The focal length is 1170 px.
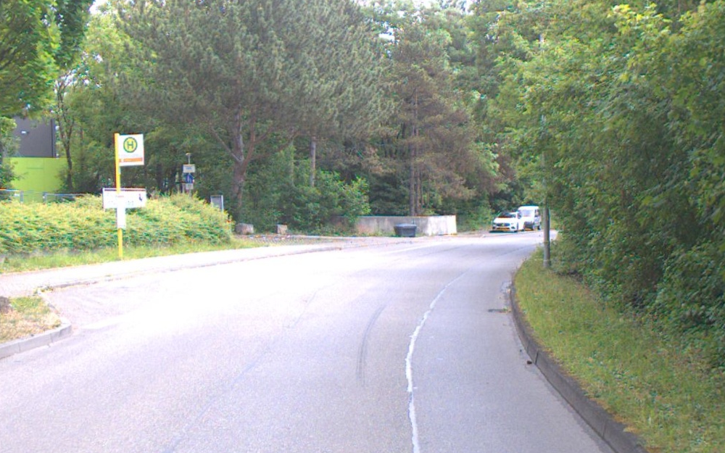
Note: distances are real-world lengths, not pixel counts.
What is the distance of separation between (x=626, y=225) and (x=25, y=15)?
8.93 metres

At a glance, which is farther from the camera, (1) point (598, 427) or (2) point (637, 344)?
(2) point (637, 344)

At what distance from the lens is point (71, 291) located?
2188cm

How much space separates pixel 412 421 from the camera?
354 inches

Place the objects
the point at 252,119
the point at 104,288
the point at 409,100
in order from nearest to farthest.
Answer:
1. the point at 104,288
2. the point at 252,119
3. the point at 409,100

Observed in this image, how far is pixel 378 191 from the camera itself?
248 ft

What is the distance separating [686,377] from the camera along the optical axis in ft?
29.6

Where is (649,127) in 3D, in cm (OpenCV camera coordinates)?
(306, -101, 1257)

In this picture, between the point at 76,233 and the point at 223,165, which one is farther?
the point at 223,165

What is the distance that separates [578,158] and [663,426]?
12.5m

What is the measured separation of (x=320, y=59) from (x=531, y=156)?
34249mm

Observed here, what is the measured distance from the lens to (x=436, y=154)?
70.0 metres

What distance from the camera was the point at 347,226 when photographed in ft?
202

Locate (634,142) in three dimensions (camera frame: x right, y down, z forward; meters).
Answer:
(3.19, -0.94, 13.88)

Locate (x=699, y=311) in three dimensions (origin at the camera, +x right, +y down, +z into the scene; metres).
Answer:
(3.58, 0.86, 12.58)

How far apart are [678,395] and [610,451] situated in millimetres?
1059

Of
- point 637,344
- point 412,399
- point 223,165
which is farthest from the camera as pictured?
point 223,165

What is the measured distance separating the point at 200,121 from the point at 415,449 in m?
55.7

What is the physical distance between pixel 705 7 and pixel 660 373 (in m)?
2.76

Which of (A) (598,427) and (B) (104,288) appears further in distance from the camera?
(B) (104,288)

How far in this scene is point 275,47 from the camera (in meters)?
55.0

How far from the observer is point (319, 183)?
73.6 m

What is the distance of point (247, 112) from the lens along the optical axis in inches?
2495
